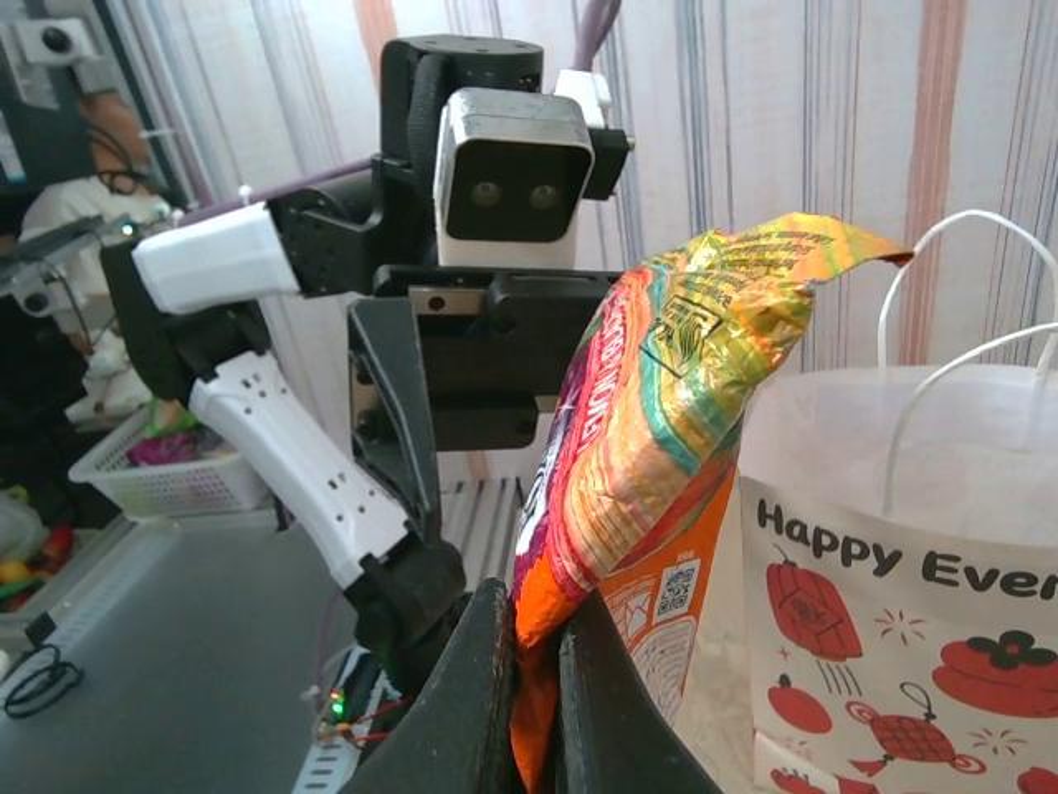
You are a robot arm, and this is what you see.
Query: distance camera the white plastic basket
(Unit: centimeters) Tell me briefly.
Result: About 84.2 cm.
